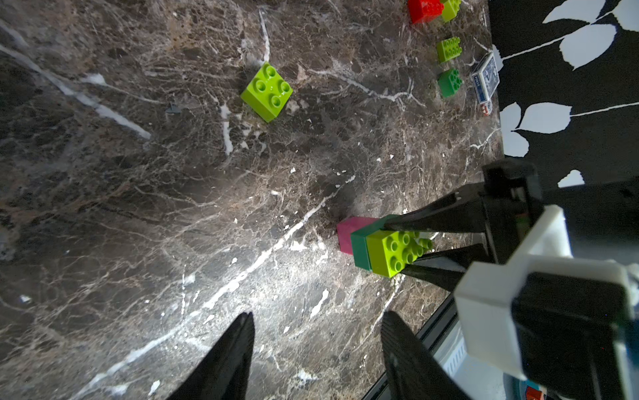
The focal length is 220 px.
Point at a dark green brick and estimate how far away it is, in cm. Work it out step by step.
Location: (449, 82)
Opposite edges: (445, 71), (454, 94)
Apparent size = √((454 - 445)² + (94 - 71)²) = 25 px
Physical size ≈ 4.1 cm
Depth = focal length × physical size / apparent size = 220 × 4.1 / 25 = 36.1 cm
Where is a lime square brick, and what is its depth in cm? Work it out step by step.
Location: (267, 91)
Opposite edges: (253, 110), (281, 77)
Apparent size = √((281 - 253)² + (110 - 77)²) = 43 px
Physical size ≈ 3.7 cm
Depth = focal length × physical size / apparent size = 220 × 3.7 / 43 = 18.9 cm
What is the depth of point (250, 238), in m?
0.198
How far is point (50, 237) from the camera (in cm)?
13.0
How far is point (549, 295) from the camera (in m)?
0.079
